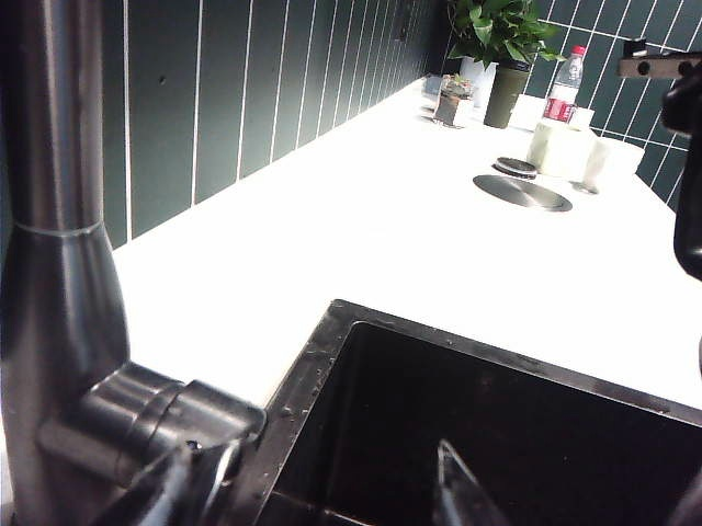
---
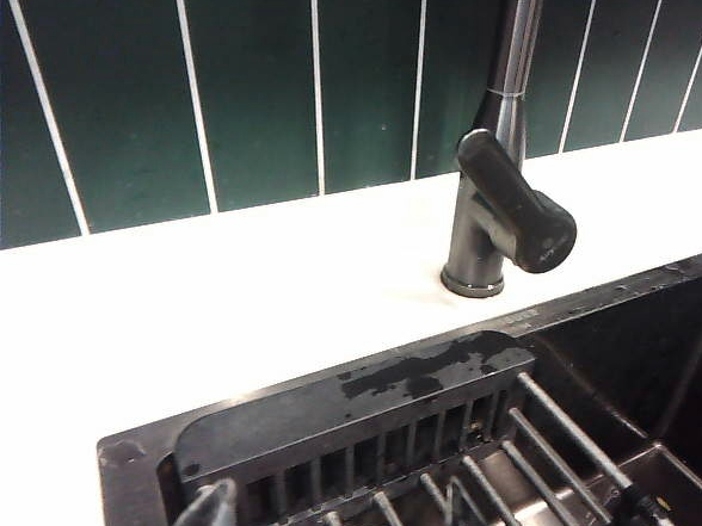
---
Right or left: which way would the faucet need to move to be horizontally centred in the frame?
Left
